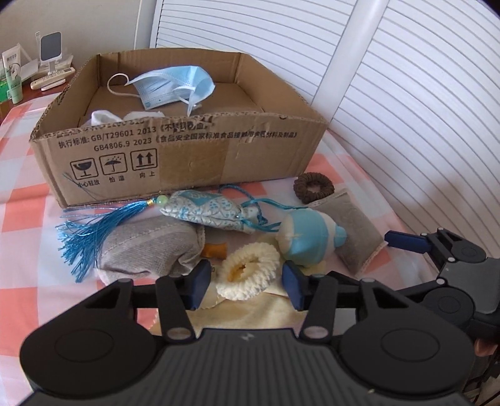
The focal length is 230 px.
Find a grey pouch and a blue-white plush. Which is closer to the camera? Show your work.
Grey pouch: at (365, 241), depth ≈ 20.3 cm
Blue-white plush: at (308, 236), depth ≈ 16.3 cm
Comparison: 16.3 < 20.3
Closer to the camera: blue-white plush
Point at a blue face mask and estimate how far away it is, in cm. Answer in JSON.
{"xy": [190, 85], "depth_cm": 25.6}
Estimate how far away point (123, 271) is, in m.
0.133
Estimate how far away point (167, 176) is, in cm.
18.3
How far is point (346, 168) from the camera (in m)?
0.305
